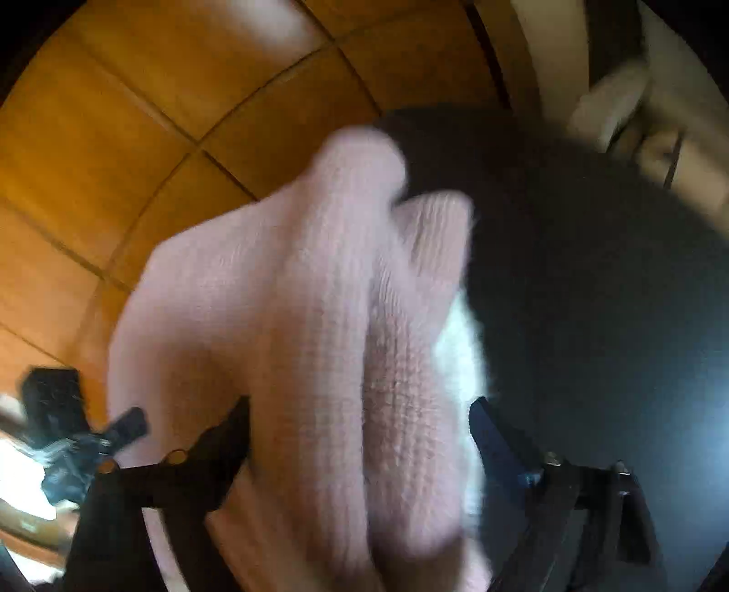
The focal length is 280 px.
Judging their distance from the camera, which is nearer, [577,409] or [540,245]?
[577,409]

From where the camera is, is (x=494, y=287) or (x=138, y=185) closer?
(x=494, y=287)

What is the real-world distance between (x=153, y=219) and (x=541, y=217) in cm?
61.0

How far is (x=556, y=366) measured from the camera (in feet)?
0.467

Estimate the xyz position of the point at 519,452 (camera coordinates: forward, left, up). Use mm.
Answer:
(70, -48, -40)

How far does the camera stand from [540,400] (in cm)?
13.9

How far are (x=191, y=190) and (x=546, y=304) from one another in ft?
1.865

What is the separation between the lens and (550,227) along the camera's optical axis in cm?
18.0

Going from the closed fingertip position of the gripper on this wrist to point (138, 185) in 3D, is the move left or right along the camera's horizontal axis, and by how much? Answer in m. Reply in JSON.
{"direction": "left", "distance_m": 0.420}

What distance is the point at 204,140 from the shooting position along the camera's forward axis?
36.8cm

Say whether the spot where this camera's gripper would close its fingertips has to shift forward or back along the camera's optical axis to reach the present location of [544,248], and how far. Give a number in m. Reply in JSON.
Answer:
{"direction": "forward", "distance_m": 0.046}

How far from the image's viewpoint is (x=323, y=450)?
0.076m

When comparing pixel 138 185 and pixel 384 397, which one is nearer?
pixel 384 397

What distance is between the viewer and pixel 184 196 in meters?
0.419

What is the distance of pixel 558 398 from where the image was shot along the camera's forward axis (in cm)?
13.4

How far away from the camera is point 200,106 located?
1.054 feet

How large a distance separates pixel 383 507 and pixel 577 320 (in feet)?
0.527

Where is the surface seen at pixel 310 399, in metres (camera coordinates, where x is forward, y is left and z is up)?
(0.081, 0.016, -0.023)

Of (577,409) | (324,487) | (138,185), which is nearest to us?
(324,487)

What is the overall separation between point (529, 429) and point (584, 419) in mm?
36

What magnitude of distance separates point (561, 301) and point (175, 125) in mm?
595

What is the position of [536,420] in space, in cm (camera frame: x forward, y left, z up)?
(13.6, -10.1, -5.8)

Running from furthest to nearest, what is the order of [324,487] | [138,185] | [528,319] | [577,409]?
[138,185] > [528,319] > [577,409] > [324,487]

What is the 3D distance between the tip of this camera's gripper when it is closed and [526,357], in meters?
0.103

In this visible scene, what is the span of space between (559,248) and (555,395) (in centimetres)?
10.8

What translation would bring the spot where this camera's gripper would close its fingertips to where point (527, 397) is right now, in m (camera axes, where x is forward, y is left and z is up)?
(0.014, -0.096, -0.009)

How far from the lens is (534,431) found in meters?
0.134
